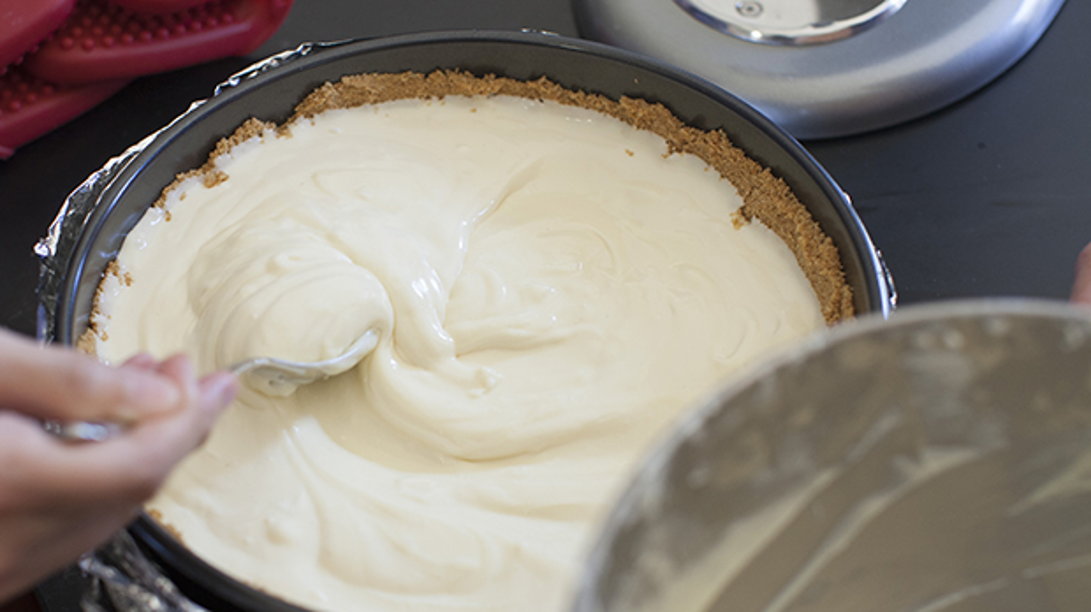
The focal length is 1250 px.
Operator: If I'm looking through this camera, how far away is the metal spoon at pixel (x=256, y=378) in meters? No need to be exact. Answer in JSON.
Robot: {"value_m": 0.35}
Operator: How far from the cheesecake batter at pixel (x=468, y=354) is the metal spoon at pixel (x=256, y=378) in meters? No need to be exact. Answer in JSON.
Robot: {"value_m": 0.07}
